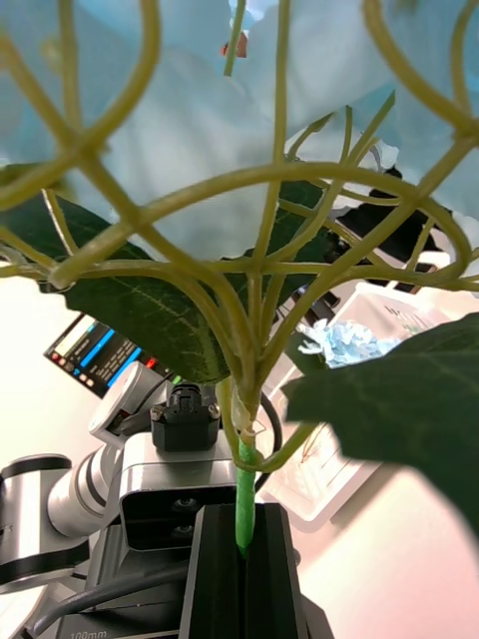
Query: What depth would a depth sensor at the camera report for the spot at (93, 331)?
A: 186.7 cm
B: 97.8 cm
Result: A
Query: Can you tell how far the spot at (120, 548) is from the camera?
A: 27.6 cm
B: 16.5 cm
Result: B
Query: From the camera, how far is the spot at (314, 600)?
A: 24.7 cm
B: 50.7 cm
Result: B
